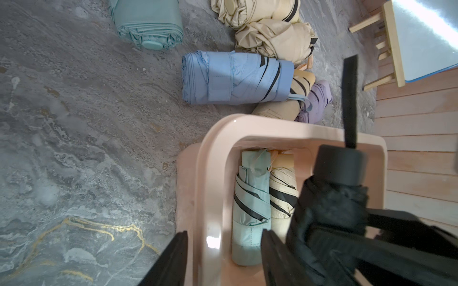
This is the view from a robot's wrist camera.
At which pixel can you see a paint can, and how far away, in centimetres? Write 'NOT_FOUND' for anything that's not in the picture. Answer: NOT_FOUND
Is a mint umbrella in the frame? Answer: Yes
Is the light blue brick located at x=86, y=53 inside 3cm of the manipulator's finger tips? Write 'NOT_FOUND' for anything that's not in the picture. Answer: NOT_FOUND
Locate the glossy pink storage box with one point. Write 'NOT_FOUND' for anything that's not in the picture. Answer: x=216, y=154
